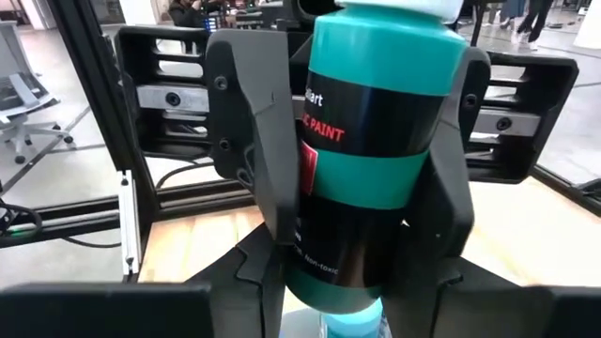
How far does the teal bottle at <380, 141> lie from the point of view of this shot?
From the lens, the teal bottle at <380, 141> is about 2.7 inches away.
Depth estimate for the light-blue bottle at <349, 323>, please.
Looking through the camera, the light-blue bottle at <349, 323> is about 8.6 inches away.
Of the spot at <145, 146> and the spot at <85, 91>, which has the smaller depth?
Out of the spot at <145, 146> and the spot at <85, 91>, closest to the camera is the spot at <145, 146>.
